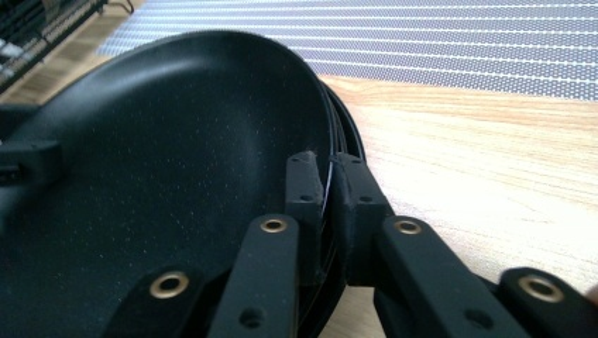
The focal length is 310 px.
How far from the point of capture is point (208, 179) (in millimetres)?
177

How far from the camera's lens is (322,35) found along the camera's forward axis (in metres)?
0.238

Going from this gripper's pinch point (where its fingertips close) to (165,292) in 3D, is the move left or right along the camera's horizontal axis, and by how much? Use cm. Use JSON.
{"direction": "left", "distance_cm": 3.3}

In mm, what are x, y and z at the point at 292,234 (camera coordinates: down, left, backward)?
(15, 1, -70)

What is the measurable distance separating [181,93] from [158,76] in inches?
0.93

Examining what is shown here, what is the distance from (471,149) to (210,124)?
0.149m

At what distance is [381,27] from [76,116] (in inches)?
8.84

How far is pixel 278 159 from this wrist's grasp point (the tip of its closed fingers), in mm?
55

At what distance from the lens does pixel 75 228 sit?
0.177m

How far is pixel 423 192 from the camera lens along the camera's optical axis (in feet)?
0.491

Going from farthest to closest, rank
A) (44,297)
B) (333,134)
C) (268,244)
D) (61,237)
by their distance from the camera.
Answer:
(61,237) → (44,297) → (333,134) → (268,244)

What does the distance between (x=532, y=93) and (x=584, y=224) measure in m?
0.073

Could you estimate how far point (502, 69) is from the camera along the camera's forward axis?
174 millimetres

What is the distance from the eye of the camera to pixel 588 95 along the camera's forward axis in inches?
5.99

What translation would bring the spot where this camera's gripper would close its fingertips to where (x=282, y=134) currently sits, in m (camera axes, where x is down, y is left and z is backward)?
(-0.025, 0.017, -0.053)

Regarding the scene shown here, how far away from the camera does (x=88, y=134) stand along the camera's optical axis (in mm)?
209

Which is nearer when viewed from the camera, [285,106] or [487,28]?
[285,106]

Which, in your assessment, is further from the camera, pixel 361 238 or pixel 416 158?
pixel 416 158

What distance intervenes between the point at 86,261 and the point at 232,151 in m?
0.098

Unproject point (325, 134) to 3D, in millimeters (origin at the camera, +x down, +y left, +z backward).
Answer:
(-14, -11, -129)

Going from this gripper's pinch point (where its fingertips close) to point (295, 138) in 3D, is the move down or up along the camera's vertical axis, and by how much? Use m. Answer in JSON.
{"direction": "up", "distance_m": 0.022}

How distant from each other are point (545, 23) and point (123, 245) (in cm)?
27.8

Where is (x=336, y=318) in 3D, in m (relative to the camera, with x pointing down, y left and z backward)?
(0.063, -0.016, -0.129)

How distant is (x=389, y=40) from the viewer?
214 mm

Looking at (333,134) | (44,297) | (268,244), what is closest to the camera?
(268,244)

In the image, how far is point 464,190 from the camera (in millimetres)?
145

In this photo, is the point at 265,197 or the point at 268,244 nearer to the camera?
the point at 268,244
